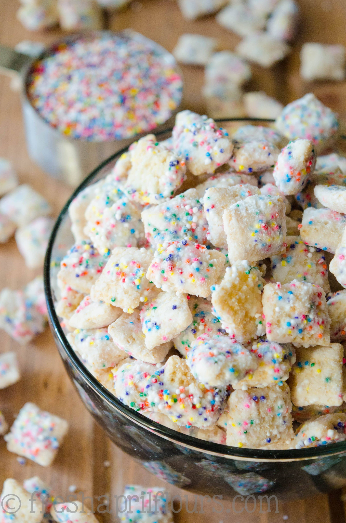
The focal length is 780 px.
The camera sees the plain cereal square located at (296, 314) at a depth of 0.24 metres.
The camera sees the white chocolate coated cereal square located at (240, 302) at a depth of 0.24 metres.
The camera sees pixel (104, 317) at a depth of 0.26 metres.
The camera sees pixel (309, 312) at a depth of 0.24 metres.
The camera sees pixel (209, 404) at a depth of 0.24 metres.
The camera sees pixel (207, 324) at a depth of 0.25 metres.
